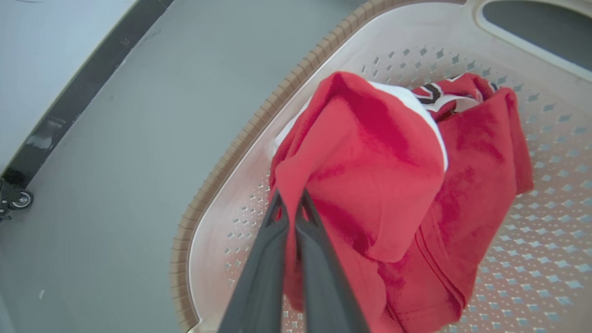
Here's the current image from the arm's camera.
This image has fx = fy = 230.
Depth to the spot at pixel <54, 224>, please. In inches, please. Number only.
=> 16.5
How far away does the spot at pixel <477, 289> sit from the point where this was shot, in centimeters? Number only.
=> 20.1
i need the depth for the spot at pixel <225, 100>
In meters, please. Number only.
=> 0.383
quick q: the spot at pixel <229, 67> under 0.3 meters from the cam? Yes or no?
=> No
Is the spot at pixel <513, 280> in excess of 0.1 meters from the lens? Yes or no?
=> Yes
